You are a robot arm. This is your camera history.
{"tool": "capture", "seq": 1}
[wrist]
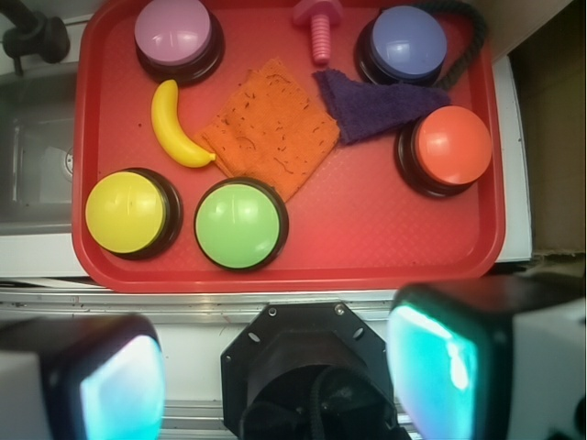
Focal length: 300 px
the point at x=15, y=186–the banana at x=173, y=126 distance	20 cm
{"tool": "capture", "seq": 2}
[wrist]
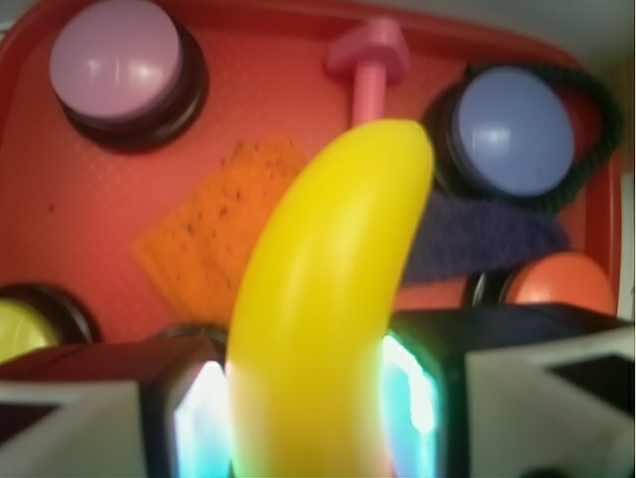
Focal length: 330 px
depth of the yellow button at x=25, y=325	15 cm
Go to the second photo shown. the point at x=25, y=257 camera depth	18 cm
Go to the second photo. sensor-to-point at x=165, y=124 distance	18 cm
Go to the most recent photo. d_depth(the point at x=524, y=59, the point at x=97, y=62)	4 cm
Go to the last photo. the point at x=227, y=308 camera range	17 cm
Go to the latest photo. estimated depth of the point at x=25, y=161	18 cm
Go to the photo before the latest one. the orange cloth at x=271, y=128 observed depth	28 cm
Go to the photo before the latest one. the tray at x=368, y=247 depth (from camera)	29 cm
